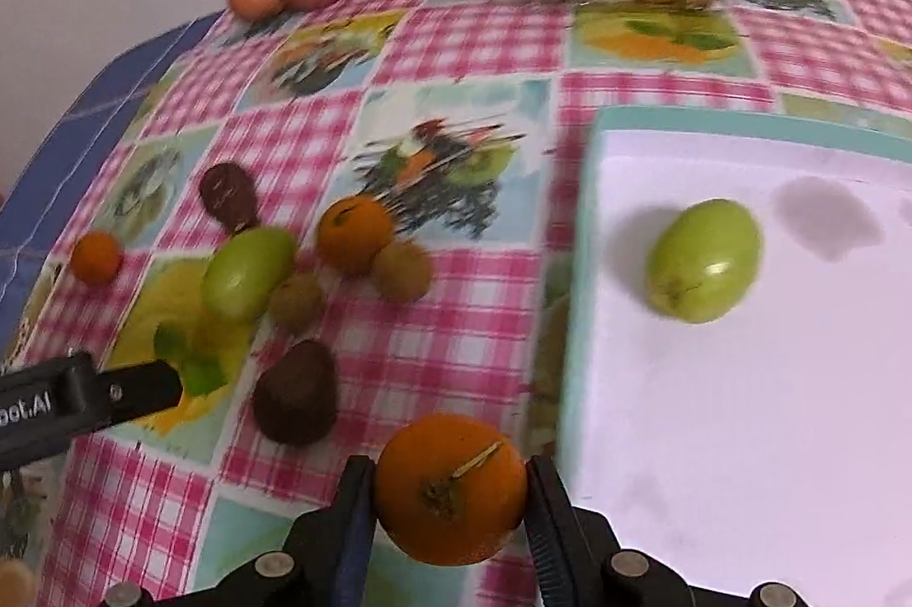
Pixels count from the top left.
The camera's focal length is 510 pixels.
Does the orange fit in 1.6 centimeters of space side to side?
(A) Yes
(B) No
B
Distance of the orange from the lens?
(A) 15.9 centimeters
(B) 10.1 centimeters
B
